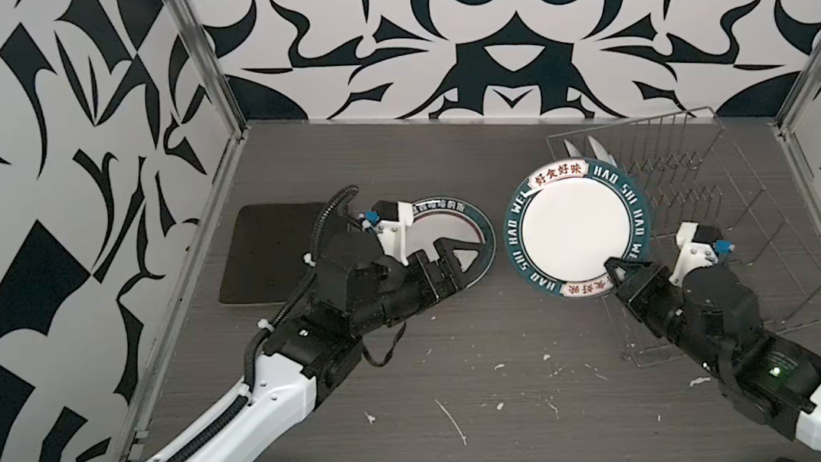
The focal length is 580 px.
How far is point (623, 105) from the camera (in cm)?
126.7
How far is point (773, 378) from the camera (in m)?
0.56
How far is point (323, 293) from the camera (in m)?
0.61
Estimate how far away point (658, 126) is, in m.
1.11
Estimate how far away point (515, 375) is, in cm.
89.7
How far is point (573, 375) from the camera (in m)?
0.90
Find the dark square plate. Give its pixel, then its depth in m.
(250, 227), 1.049 m
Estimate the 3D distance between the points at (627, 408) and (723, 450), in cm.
14.1
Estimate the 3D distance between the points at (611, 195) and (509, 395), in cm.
34.2
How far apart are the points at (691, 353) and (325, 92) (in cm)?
91.1
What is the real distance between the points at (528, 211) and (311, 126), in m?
0.66
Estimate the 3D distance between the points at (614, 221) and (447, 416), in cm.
37.6
